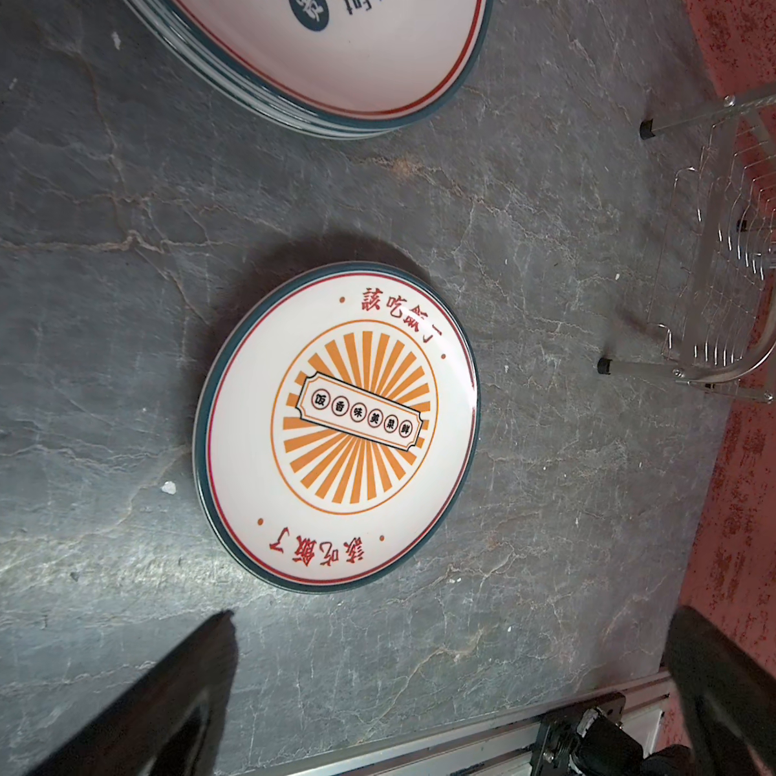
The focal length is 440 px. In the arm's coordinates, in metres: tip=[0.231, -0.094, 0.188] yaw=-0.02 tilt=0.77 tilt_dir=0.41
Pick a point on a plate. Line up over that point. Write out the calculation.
Plate: pixel (338, 402)
Spot straight below the gripper: (234, 448)
Error right in the picture ≈ 0.059 m
Error up in the picture ≈ 0.011 m
Picture right, in the arm's axes = (cos(yaw), sin(yaw)) = (cos(-0.02), sin(-0.02)) = (1.000, -0.020)
Picture up, in the arm's axes = (-sin(yaw), cos(yaw)) = (0.020, 1.000)
Move = error right × picture right + error up × picture up = 0.059 × (1.000, -0.020) + 0.011 × (0.020, 1.000) = (0.059, 0.010) m
Goal = tip + move = (0.231, -0.094) + (0.059, 0.010) = (0.290, -0.084) m
Distance to move = √(0.059² + 0.010²) = 0.060 m
Already lined up (within 0.02 m)? 0.060 ≥ 0.02, so no
